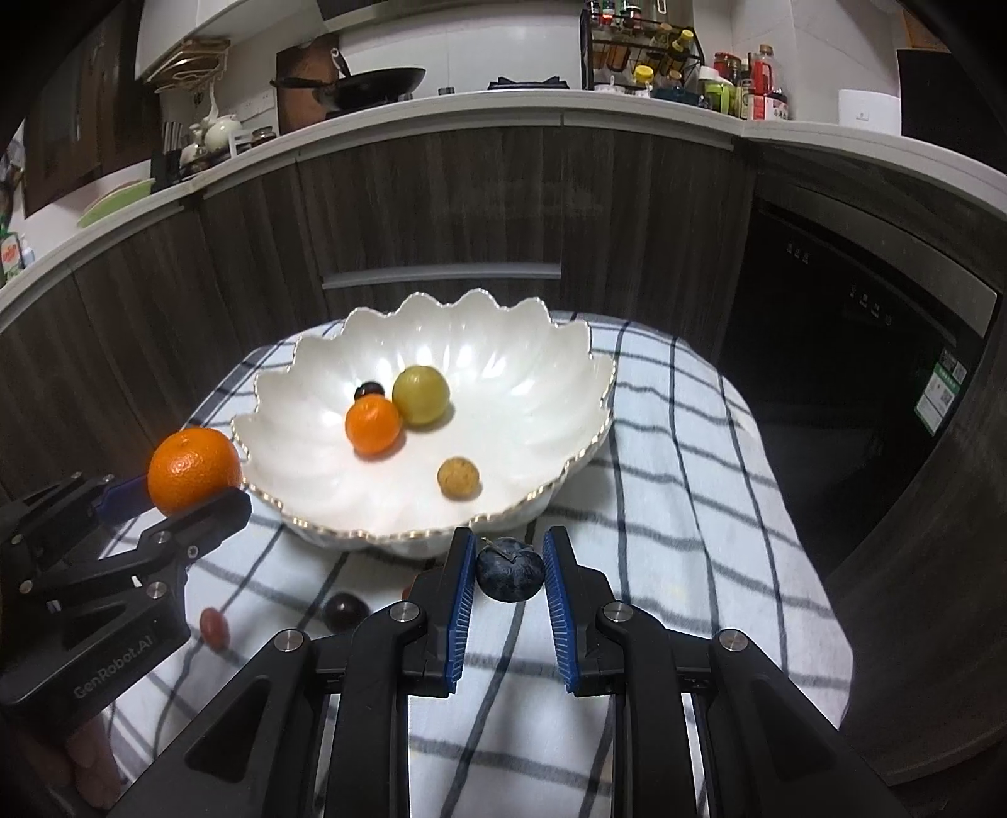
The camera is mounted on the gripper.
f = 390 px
Is it correct to say that the small brown-yellow fruit seen at (456, 476) sits nearer to the camera than the blueberry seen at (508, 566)?
(A) no (B) yes
Answer: (A)
In a depth map from this camera where larger values mean farther, would the blueberry have a smaller value than the small brown-yellow fruit seen at (456, 476)?
(A) yes (B) no
Answer: (A)
